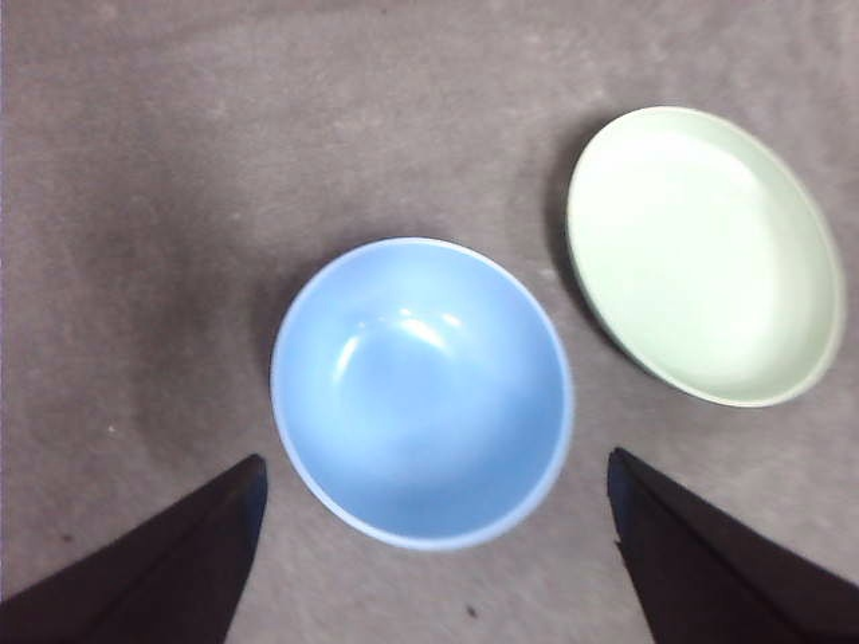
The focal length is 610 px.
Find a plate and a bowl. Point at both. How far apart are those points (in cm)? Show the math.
Plate: at (705, 256), depth ≈ 40.7 cm
Bowl: at (420, 392), depth ≈ 31.5 cm
Gap in the image plane ≈ 20.3 cm
Depth gap = 40.7 - 31.5 = 9.2 cm
Distance = sqrt(gap in the image plane^2 + depth gap^2) = sqrt(20.3^2 + 9.2^2) = 22.3 cm
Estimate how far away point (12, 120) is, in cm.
29.9
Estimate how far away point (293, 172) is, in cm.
33.7
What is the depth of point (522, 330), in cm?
30.7
